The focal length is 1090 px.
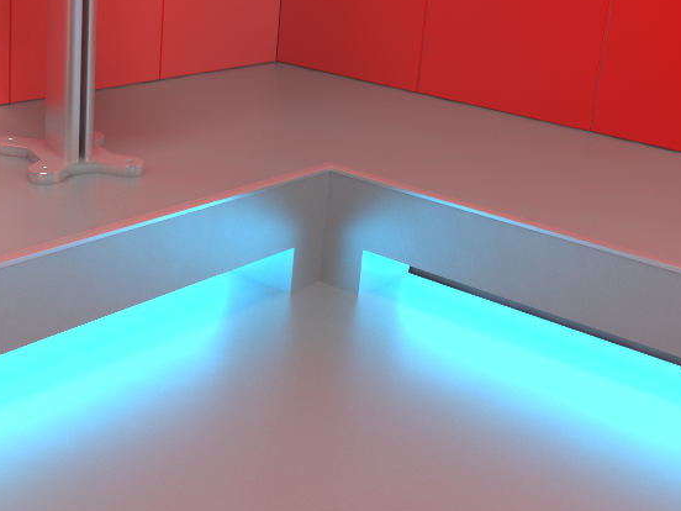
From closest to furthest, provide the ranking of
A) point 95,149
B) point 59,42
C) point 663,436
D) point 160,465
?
point 160,465, point 663,436, point 59,42, point 95,149

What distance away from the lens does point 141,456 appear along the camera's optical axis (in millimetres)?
1617

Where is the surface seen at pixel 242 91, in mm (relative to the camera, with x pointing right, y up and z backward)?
(-257, 429, -2841)

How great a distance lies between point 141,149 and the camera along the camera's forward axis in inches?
88.1

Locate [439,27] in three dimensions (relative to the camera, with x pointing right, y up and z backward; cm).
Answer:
(27, 61, -293)

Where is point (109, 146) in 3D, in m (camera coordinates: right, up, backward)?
(-0.48, 0.23, -2.24)

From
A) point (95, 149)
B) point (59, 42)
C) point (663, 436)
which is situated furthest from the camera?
point (95, 149)

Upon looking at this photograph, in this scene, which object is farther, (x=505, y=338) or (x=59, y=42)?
(x=505, y=338)

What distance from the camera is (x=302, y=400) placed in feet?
6.01

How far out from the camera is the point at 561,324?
2247 millimetres

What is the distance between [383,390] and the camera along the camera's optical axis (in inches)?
74.6

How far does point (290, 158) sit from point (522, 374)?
2.14 feet

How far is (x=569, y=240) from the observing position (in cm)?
197

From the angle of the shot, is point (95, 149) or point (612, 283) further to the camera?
point (95, 149)

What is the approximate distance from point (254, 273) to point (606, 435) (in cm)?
80

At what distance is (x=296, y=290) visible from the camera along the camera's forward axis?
2268 mm

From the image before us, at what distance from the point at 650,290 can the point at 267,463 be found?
2.39 ft

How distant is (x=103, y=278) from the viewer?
1784 mm

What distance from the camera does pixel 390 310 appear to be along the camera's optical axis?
2222 millimetres

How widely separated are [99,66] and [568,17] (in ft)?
3.84

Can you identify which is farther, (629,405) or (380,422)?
(629,405)

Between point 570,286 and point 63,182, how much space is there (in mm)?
937

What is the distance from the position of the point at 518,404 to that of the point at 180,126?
1013mm
